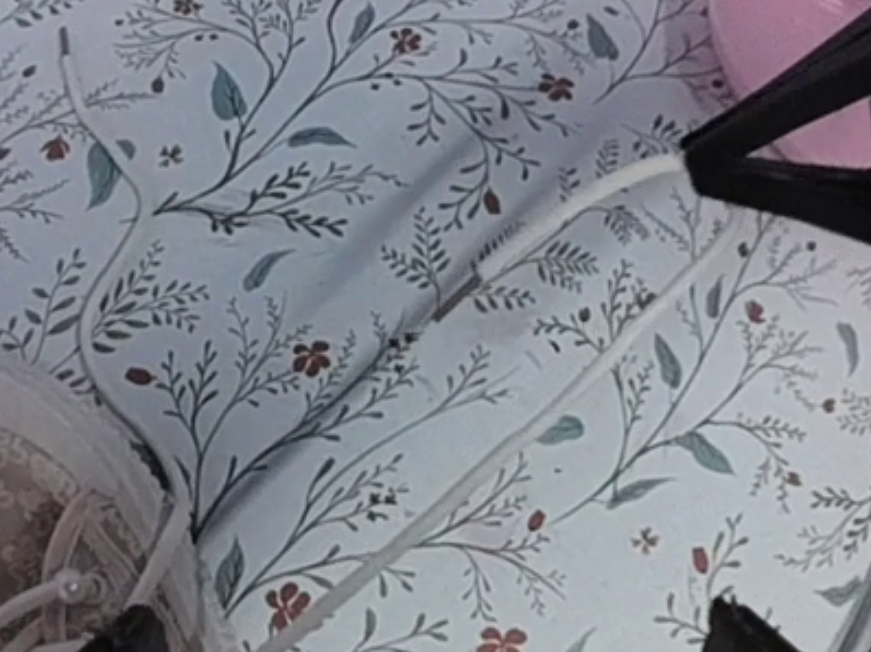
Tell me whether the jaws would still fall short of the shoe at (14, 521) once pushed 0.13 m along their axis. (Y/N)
N.
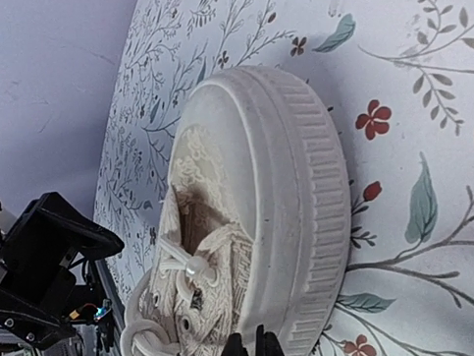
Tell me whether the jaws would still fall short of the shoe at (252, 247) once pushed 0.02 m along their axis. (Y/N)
Y.
